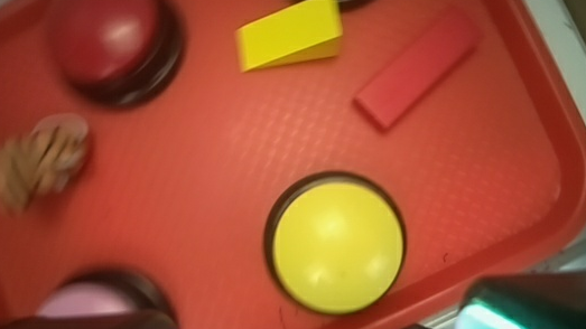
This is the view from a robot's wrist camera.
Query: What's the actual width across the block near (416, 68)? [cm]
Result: 2.9 centimetres.
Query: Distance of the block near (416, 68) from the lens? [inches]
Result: 9.4 inches.
